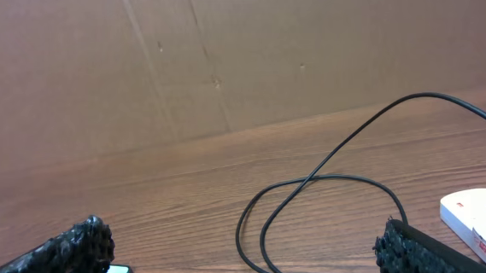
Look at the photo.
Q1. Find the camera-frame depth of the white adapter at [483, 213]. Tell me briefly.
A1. Close to 260 mm.

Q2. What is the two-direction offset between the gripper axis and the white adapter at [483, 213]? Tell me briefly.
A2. The gripper should go 220 mm right and 108 mm down.

